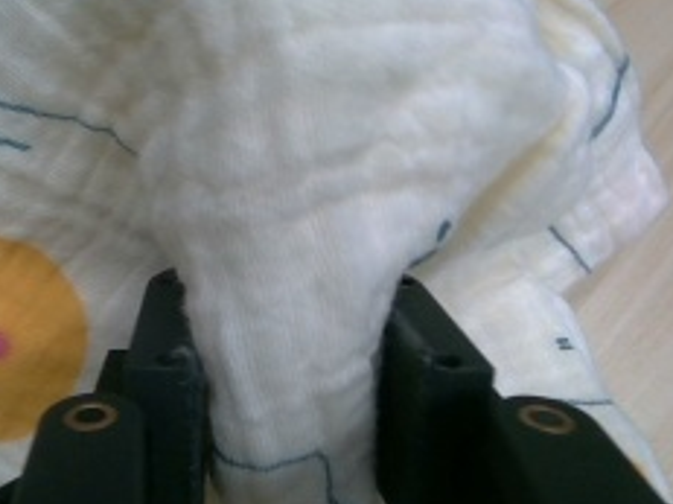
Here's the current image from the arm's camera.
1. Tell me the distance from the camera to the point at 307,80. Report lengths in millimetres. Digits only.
78
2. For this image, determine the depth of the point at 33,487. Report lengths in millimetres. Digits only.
54
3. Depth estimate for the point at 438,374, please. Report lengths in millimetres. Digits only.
76
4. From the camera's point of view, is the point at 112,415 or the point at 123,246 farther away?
point at 123,246
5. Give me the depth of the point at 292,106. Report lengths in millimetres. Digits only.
78
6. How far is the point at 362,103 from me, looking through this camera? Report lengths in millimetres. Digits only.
82
